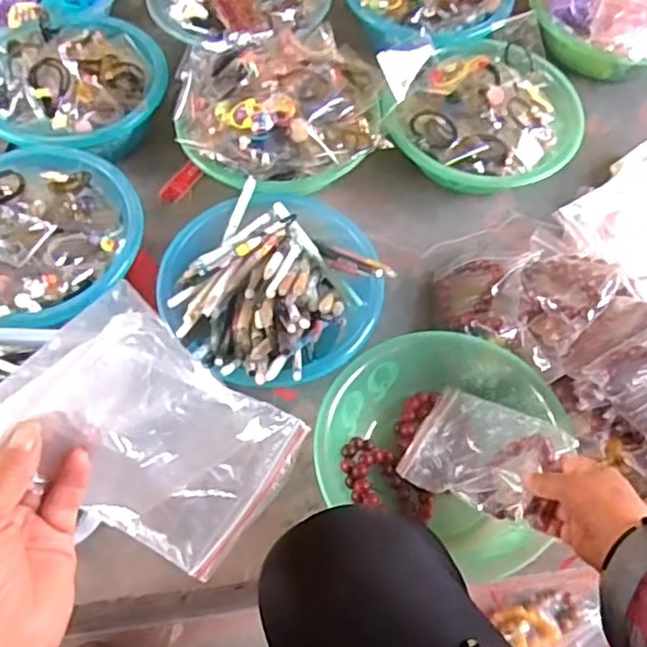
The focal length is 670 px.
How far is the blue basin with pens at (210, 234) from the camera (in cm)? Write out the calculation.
Opposite edges: (155, 290), (385, 290)
Actual size: about 23.3 cm
Size in pixels = 385 - 155 = 230 px
Depth = focal length * actual size / size in pixels = 670 * 23.3 / 230 = 67.9 cm
